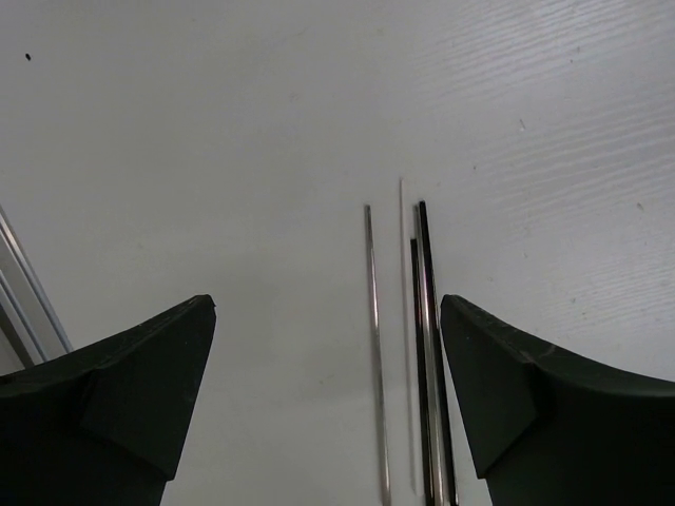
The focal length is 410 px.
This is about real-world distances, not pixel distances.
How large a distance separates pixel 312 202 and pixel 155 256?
12.6 cm

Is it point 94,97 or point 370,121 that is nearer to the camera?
point 370,121

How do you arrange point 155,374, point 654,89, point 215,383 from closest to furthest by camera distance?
point 155,374, point 654,89, point 215,383

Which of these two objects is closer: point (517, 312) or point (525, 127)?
point (525, 127)

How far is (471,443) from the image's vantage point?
0.380 feet

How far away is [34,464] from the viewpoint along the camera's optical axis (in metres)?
0.064

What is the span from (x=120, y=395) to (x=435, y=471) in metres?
0.276

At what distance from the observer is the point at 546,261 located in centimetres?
24.7

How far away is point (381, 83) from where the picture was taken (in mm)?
239

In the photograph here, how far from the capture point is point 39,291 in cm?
33.7

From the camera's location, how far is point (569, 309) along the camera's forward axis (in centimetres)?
25.2

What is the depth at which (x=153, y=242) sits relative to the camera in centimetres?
29.7

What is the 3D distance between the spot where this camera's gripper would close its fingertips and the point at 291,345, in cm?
15.7

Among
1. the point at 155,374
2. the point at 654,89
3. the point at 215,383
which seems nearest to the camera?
the point at 155,374

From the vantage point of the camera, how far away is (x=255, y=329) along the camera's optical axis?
299 millimetres

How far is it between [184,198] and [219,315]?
87 mm

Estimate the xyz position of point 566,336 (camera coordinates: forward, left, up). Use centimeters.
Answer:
(25.7, -14.2, -4.9)

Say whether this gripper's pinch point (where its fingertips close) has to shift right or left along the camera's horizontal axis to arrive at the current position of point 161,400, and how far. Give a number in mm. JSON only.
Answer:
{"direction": "left", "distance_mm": 41}

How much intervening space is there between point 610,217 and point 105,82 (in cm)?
32.6

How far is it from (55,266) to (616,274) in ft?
1.291

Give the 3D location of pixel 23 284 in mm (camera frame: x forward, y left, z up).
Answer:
(348, 270, -21)

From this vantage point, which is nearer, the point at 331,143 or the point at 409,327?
the point at 331,143

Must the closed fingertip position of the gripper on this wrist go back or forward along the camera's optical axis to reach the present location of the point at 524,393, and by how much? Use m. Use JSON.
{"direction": "back", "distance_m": 0.068}

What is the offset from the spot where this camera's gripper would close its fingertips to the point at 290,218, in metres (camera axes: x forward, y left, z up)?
(0.122, 0.027, 0.043)

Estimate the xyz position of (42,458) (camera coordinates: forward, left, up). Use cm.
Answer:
(6.5, 4.8, -3.2)

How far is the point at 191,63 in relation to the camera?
0.257 meters

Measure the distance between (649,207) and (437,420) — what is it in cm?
18.7
